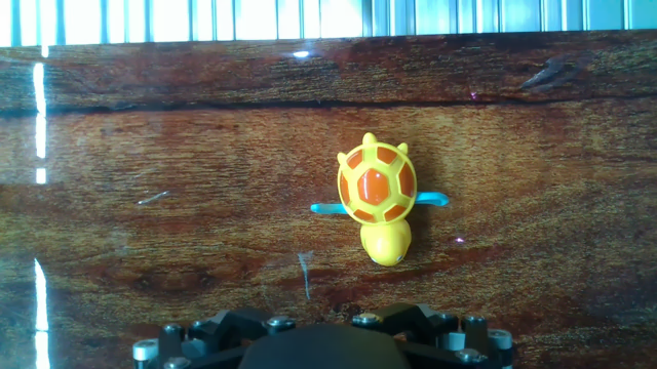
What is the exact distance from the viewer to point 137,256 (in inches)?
16.51

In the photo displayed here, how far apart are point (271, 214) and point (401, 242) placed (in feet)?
0.394

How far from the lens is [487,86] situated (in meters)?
0.425

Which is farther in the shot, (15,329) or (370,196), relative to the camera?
(15,329)

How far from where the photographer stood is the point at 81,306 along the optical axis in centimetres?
41.8

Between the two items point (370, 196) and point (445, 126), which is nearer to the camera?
point (370, 196)

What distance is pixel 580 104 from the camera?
427 mm

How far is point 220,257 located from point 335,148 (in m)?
0.144

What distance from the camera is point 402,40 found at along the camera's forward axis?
1.391 ft

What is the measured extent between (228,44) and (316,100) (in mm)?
95

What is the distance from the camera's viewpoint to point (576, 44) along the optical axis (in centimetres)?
42.7

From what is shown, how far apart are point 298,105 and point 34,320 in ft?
1.005

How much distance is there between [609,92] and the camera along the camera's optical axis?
0.427 metres

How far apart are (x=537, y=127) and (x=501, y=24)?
0.100 metres

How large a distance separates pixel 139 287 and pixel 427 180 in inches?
10.95

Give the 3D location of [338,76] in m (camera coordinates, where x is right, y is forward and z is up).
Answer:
(0.006, 0.423, 0.095)

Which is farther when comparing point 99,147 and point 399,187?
point 99,147

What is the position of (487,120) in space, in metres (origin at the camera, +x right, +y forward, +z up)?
(0.142, 0.425, 0.055)

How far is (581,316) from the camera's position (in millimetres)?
427

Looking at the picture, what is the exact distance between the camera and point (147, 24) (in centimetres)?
42.0

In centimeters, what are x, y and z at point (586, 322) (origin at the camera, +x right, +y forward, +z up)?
(23.4, 42.7, -13.0)
